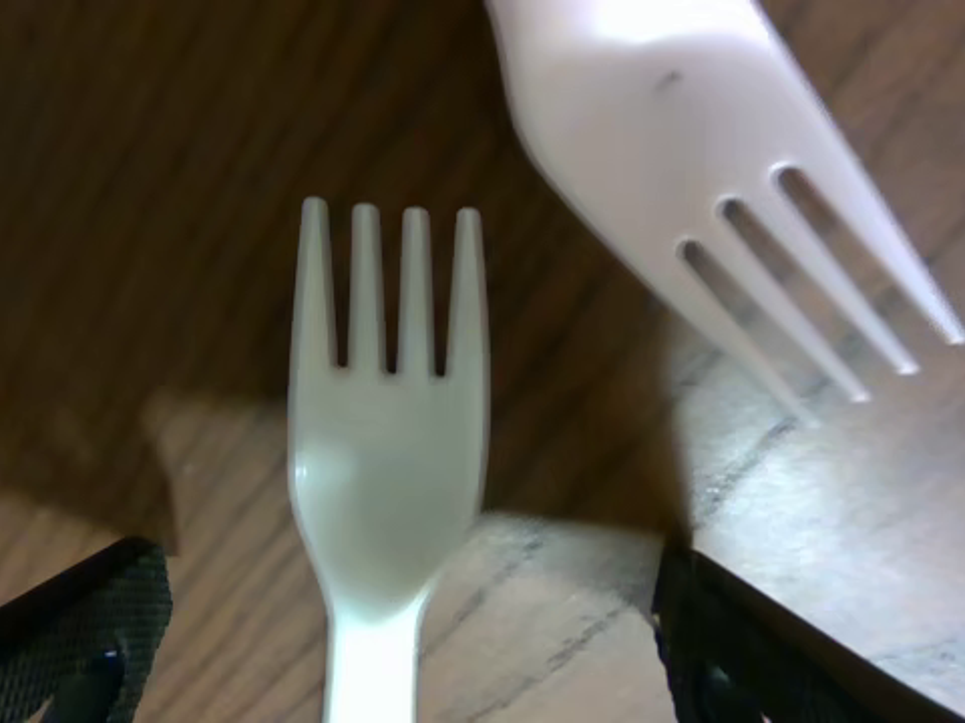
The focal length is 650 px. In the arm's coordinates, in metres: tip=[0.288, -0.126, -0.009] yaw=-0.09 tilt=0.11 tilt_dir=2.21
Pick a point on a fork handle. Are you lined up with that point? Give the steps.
Fork handle: pixel (370, 643)
Going straight down, the gripper lands at: (409, 578)
Gap right in the image ≈ -0.006 m
Gap up in the image ≈ -0.013 m
Image right, in the arm's axes = (cos(yaw), sin(yaw)) = (cos(-0.09), sin(-0.09)) = (0.996, -0.090)
Image up, in the arm's axes = (-sin(yaw), cos(yaw)) = (0.090, 0.996)
Move = gap right × image right + gap up × image up = -0.006 × (0.996, -0.090) + (-0.013) × (0.090, 0.996) = (-0.007, -0.012) m
Target = tip + move = (0.288, -0.126) + (-0.007, -0.012) = (0.281, -0.138) m
Distance to move = √((-0.007)² + (-0.012)²) = 0.014 m
Lined up (within 0.02 m)? 0.014 < 0.02, so yes
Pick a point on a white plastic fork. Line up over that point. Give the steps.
White plastic fork: pixel (666, 107)
Going straight down, the gripper lands at: (409, 578)
Gap right in the image ≈ 0.028 m
Gap up in the image ≈ 0.067 m
Image right, in the arm's axes = (cos(yaw), sin(yaw)) = (cos(-0.09), sin(-0.09)) = (0.996, -0.090)
Image up, in the arm's axes = (-sin(yaw), cos(yaw)) = (0.090, 0.996)
Move = gap right × image right + gap up × image up = 0.028 × (0.996, -0.090) + 0.067 × (0.090, 0.996) = (0.034, 0.064) m
Target = tip + move = (0.288, -0.126) + (0.034, 0.064) = (0.322, -0.062) m
Distance to move = √(0.034² + 0.064²) = 0.072 m
Lined up before the move (within 0.02 m)? 0.072 ≥ 0.02, so no
